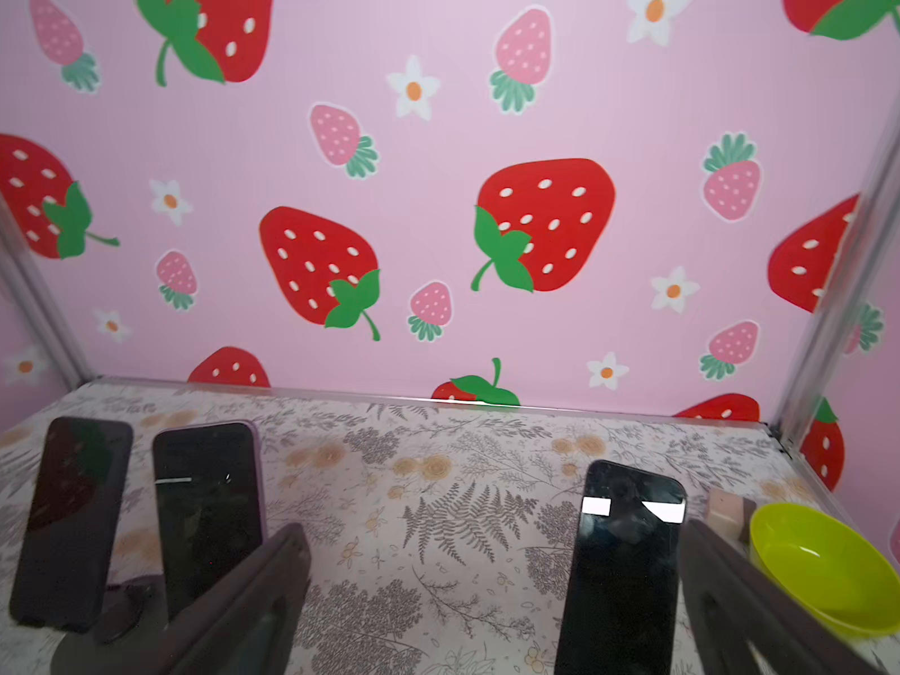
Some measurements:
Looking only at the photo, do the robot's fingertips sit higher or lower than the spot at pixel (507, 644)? In the photo, the robot's fingertips appear higher than the spot at pixel (507, 644).
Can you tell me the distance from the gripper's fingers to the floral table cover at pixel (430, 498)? About 396 millimeters straight-line.
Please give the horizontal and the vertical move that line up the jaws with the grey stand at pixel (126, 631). The offset is 322 millimeters to the left and 287 millimeters down.
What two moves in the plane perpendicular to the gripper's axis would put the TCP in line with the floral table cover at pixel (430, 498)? In the gripper frame, pointing the fingers straight at the floral table cover at pixel (430, 498) calls for a shift of 72 millimeters to the left and 289 millimeters down.
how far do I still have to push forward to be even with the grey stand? 128 millimeters along the approach axis.
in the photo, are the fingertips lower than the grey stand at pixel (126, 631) No.
